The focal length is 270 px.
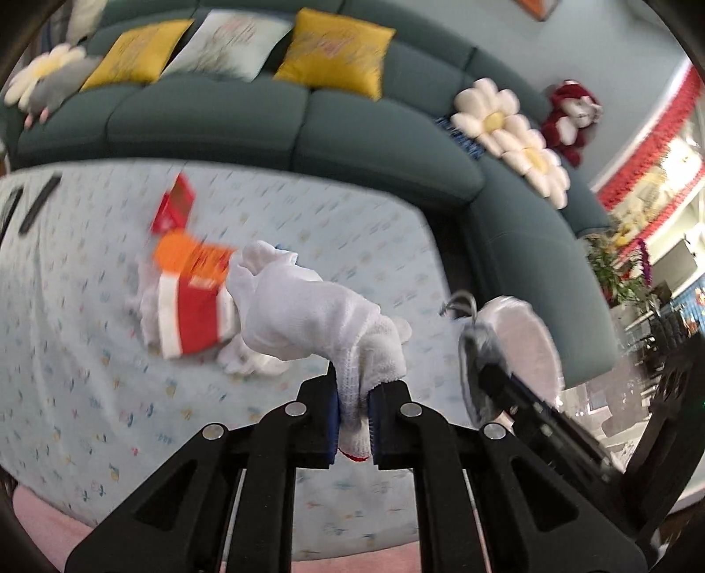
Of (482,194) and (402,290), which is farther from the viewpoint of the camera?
(482,194)

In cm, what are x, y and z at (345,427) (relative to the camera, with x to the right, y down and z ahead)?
(-0.3, 5.6, 9.7)

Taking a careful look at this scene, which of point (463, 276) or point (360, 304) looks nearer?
point (360, 304)

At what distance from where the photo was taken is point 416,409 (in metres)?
0.078

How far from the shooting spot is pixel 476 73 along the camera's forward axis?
3.362ft

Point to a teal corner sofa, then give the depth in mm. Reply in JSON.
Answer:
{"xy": [265, 119], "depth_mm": 675}

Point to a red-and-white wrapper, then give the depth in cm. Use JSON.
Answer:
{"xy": [190, 318], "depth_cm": 24.1}

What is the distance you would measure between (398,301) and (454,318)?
0.105 meters

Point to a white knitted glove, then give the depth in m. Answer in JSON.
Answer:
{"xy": [309, 318], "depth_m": 0.103}

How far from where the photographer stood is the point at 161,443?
0.193 meters

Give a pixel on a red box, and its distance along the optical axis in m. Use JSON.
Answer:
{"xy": [174, 207], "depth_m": 0.303}

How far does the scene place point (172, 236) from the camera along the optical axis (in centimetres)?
27.7

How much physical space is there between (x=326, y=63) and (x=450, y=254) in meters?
1.001

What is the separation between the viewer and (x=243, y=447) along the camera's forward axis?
0.066 metres

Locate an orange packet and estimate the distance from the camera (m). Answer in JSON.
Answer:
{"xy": [190, 258], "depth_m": 0.292}

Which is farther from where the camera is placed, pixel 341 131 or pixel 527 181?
pixel 527 181

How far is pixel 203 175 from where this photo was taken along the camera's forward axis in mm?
395

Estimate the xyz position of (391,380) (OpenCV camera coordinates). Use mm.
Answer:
(14, 34, 95)

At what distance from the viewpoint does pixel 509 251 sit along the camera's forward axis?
2.498 ft

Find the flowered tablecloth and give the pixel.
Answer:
(79, 375)

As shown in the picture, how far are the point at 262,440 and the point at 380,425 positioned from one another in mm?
36

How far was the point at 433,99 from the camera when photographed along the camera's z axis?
1.066m

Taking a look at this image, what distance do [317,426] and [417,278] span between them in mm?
379
